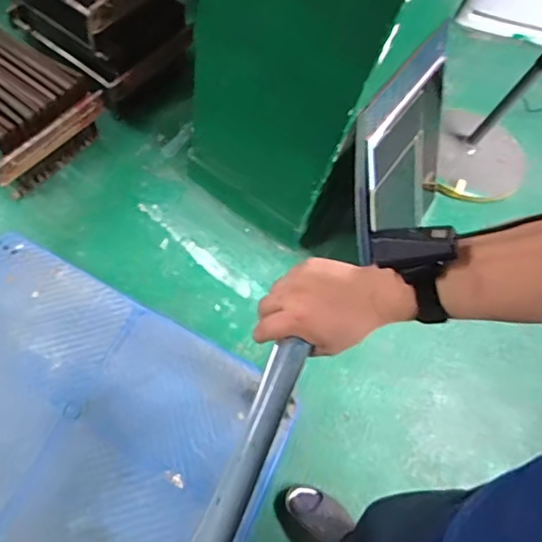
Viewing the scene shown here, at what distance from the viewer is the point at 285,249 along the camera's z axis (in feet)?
5.030

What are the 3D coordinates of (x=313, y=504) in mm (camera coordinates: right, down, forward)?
(81, 517, 1259)

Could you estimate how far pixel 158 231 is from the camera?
4.936 ft

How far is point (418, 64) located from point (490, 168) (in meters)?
0.627

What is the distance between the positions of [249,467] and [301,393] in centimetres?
90.3

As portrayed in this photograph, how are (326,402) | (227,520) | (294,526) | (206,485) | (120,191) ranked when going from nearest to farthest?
1. (227,520)
2. (206,485)
3. (294,526)
4. (326,402)
5. (120,191)

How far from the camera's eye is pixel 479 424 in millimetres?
1447

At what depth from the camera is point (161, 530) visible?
3.346 feet

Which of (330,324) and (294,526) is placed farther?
(294,526)

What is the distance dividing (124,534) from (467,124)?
1.616 m

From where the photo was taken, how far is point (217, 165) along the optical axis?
1.478 m

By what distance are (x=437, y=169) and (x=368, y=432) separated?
899 mm

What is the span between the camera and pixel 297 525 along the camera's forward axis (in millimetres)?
1240

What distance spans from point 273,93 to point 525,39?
6.062ft

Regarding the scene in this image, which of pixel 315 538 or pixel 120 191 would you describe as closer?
pixel 315 538

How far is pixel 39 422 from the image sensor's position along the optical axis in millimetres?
1076

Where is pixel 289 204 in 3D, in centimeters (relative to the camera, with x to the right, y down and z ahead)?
(4.4, -20.0, 144.5)

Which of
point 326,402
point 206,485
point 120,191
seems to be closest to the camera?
point 206,485

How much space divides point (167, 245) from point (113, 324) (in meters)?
0.387

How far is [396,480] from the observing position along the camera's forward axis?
4.444ft

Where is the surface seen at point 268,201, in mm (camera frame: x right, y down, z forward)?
(-14, -214, 1477)

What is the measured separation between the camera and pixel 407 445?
1393mm
